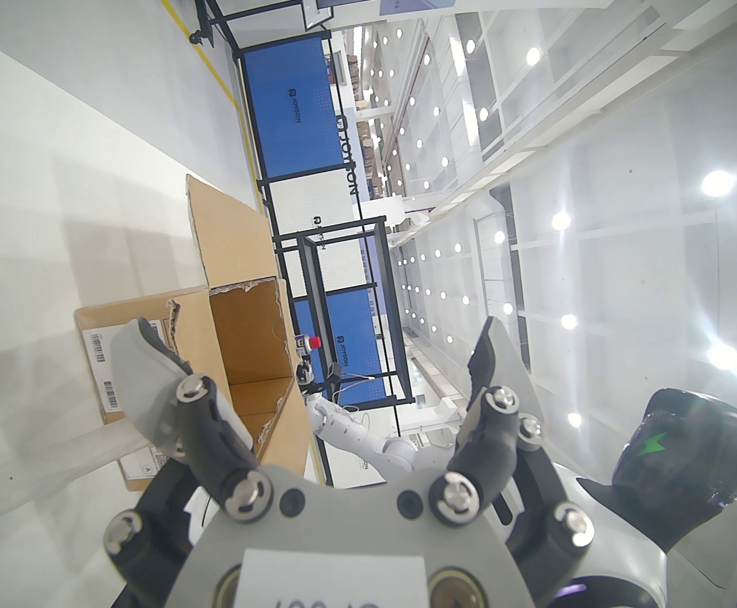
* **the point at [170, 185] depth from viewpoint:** 52cm
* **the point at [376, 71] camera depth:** 560cm
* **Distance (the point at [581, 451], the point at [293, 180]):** 595cm
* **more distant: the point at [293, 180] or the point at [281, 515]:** the point at [293, 180]
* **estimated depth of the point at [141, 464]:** 33cm
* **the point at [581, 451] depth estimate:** 424cm
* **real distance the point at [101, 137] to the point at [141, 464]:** 45cm
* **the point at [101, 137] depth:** 36cm
